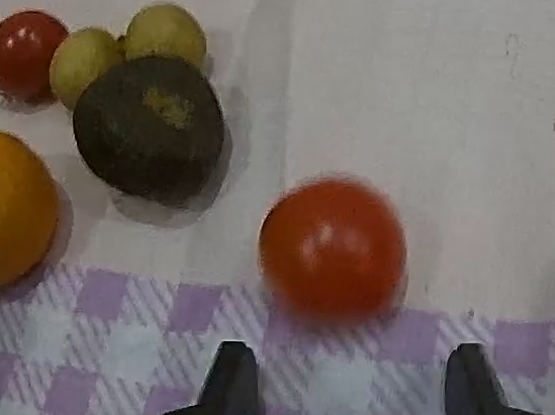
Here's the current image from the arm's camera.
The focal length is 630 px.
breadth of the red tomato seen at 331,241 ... 29 millimeters
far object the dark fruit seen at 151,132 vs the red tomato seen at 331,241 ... the dark fruit
